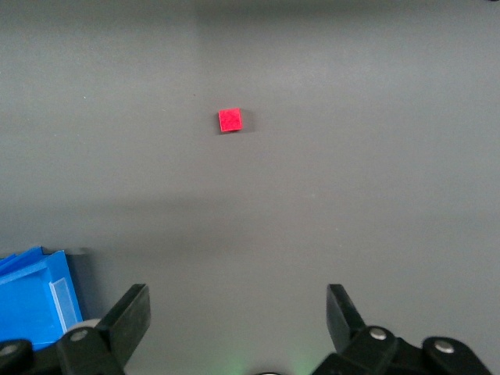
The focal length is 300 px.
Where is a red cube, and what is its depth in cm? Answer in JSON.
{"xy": [230, 117], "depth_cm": 53.4}
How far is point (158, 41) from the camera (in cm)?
51.3
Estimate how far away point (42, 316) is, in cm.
64.0
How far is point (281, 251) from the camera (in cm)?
60.9
